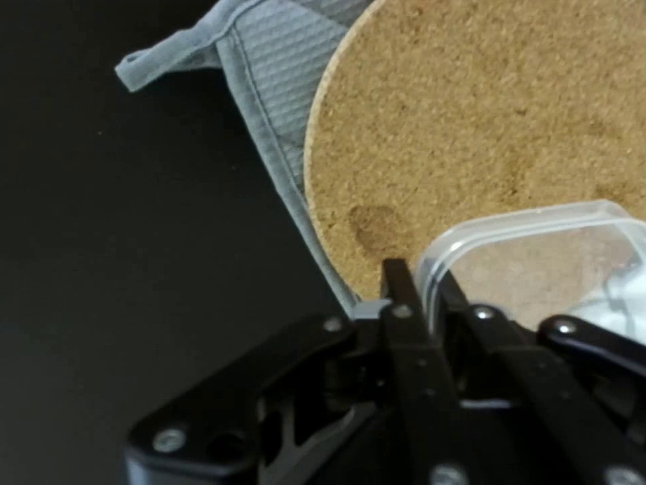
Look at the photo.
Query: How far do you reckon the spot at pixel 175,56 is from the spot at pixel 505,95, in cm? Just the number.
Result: 13.8
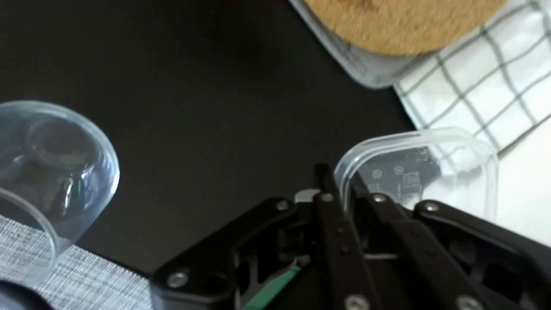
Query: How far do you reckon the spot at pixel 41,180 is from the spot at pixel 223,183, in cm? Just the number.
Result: 13.3
